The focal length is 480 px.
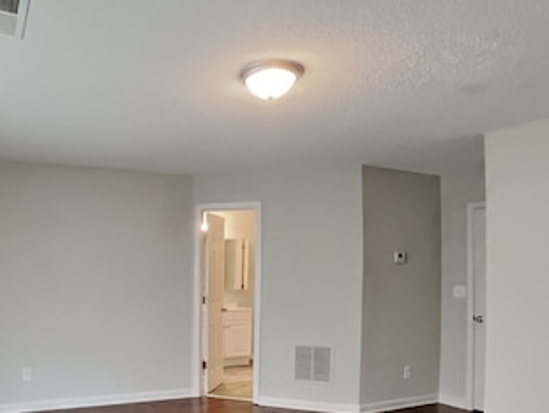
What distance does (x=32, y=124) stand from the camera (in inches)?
123

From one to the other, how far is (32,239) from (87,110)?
72.8 inches

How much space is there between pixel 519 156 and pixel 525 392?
1566 mm

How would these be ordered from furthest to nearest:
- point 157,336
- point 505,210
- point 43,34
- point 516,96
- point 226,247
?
1. point 226,247
2. point 157,336
3. point 505,210
4. point 516,96
5. point 43,34

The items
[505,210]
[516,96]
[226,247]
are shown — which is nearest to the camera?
[516,96]

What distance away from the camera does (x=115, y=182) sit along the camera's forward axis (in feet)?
15.2

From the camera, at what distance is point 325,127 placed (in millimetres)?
3628

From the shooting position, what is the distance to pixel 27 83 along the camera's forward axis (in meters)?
2.46

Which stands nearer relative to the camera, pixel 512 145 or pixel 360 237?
pixel 512 145

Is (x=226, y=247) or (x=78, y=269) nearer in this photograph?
(x=78, y=269)

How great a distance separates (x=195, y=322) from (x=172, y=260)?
27.2 inches

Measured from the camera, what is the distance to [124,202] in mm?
4661

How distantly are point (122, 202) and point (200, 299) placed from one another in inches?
50.9

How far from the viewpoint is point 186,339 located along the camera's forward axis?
4.85 metres

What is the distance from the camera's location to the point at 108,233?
14.9 feet

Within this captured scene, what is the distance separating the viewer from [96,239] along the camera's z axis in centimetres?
446

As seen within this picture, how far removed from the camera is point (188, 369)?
4834mm

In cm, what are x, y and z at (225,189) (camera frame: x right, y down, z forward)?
(-55, -16, 502)

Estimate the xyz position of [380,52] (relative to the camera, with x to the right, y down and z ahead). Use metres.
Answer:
(0.43, -0.68, 2.46)

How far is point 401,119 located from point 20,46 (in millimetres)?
2396

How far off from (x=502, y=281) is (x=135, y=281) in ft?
9.96

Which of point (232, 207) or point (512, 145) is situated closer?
point (512, 145)

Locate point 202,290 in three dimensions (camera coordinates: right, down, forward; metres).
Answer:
(-0.78, 0.89, 4.98)
